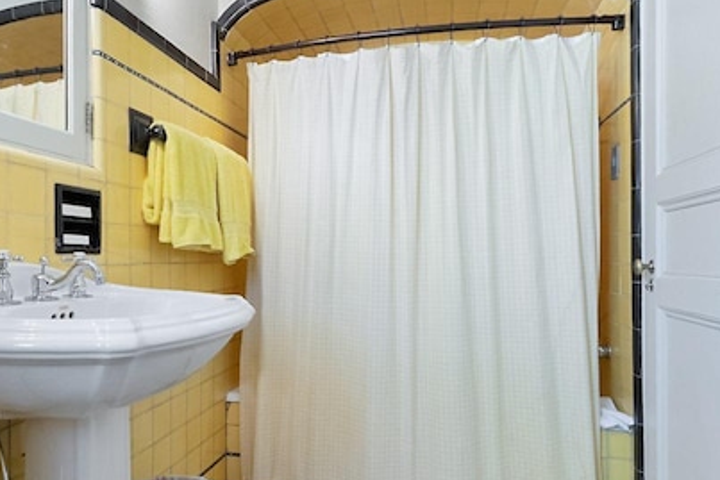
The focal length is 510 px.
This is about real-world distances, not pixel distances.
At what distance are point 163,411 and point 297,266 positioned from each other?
2.16 ft

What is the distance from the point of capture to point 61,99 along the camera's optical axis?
1176 mm

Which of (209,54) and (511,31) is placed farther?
(511,31)

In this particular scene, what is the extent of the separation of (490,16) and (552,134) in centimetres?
89

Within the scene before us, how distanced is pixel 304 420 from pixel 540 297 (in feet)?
3.00

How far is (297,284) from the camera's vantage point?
183 cm

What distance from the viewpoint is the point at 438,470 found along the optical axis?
1.69 meters

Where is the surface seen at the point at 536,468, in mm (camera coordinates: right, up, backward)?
(560, -739, -1690)

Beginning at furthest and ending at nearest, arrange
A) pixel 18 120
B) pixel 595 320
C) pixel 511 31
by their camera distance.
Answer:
1. pixel 511 31
2. pixel 595 320
3. pixel 18 120

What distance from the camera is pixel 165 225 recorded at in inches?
55.0

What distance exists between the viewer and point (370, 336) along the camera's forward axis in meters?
1.76

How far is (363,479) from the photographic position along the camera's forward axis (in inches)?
68.1

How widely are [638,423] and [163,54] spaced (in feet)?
6.15

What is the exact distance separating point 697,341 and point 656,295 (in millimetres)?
224

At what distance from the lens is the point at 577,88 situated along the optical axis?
1723 mm

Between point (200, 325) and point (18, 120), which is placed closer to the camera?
point (200, 325)

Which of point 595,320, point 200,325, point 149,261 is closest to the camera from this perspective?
point 200,325

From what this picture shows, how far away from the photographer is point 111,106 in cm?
131

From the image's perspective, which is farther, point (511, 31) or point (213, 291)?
point (511, 31)

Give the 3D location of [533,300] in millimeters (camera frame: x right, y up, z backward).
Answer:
(550, -199, -1703)

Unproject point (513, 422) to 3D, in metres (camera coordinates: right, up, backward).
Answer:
(0.49, -0.60, -1.71)

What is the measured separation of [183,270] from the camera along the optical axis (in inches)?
63.9

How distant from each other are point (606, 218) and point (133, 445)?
1.75 metres
